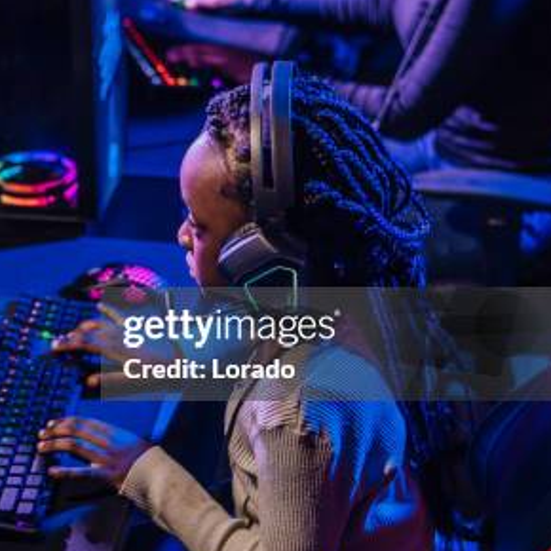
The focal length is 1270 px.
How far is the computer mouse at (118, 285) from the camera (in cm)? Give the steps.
Opposite edges: (62, 287), (164, 288)
Real size: about 12.3 cm
Size in the image = sqrt((164 - 62)^2 + (288 - 287)^2) = 102 px
Depth = focal length * real size / size in the image = 1270 * 12.3 / 102 = 153.1 cm
